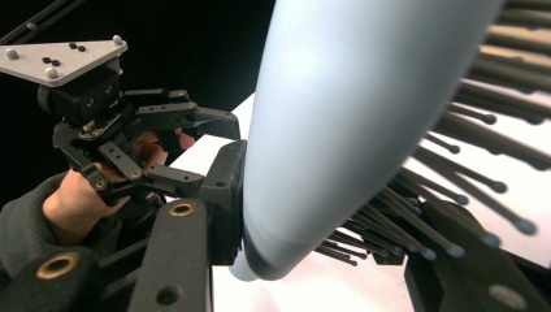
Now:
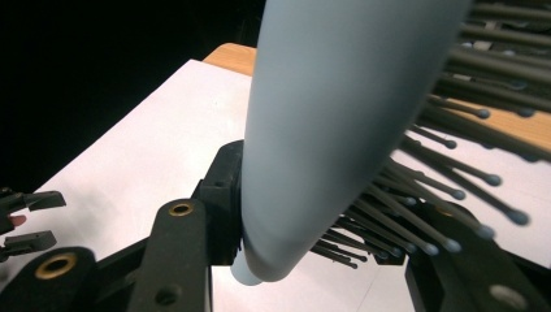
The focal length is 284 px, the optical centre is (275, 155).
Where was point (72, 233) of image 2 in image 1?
hidden
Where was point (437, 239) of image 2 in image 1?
on the gripper
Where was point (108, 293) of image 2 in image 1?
on the gripper
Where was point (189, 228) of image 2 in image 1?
on the gripper
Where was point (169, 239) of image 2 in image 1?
on the gripper
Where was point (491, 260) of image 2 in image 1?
on the gripper
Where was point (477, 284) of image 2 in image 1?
on the gripper
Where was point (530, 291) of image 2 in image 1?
on the gripper
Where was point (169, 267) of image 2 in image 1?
on the gripper
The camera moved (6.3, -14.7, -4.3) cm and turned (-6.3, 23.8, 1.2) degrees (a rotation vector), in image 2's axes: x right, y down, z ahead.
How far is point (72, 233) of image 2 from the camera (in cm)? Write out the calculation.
Same point in image 1: hidden, so can't triangulate
Estimated depth ≈ 40.1 cm
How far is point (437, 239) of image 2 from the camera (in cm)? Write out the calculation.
Same point in image 1: it moves with the camera, so can't triangulate
Estimated depth ≈ 6.1 cm
